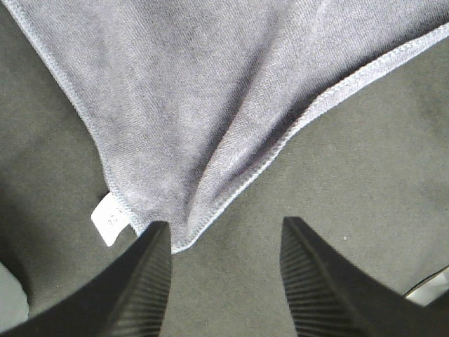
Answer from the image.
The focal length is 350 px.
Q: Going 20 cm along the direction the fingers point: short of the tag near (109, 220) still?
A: No.
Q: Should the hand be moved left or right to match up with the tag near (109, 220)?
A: left
